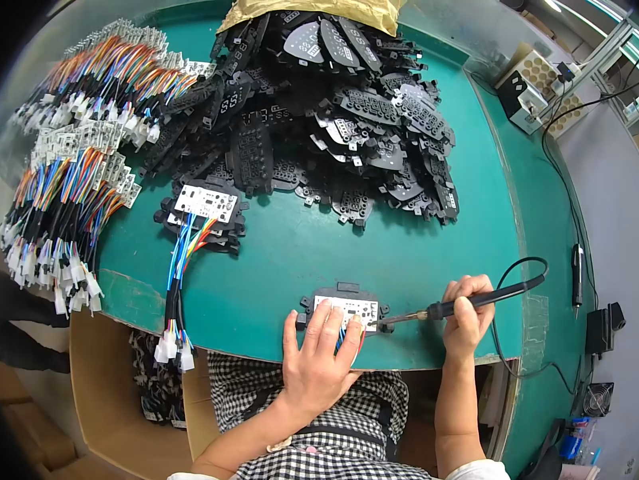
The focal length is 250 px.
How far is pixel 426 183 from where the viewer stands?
0.358 meters

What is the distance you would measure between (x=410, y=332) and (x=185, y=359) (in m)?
0.297

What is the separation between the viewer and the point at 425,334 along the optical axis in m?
0.306

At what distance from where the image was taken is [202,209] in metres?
0.284

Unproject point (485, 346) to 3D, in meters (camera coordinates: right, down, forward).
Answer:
(0.274, 0.176, 0.313)

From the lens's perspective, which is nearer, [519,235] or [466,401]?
[466,401]

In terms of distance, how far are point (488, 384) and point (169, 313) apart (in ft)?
3.189

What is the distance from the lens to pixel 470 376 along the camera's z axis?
9.79 inches

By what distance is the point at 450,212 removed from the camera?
0.368 meters

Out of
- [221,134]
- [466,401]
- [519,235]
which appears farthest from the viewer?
[519,235]

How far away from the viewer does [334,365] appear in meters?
0.243

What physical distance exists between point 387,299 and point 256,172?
0.823ft

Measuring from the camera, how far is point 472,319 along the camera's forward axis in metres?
0.210

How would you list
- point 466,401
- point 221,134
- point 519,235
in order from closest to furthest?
point 466,401 < point 221,134 < point 519,235

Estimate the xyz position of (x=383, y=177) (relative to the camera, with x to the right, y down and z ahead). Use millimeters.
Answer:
(94, -95, 350)

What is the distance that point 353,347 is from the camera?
0.253 meters

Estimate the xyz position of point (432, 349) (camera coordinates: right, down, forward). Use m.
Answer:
(0.159, 0.156, 0.300)

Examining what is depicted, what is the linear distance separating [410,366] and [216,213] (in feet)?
1.074

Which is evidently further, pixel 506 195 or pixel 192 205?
pixel 506 195

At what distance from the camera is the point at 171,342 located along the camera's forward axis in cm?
23.3

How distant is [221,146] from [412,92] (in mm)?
323

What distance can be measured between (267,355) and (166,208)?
9.01 inches

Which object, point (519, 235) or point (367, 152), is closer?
point (367, 152)
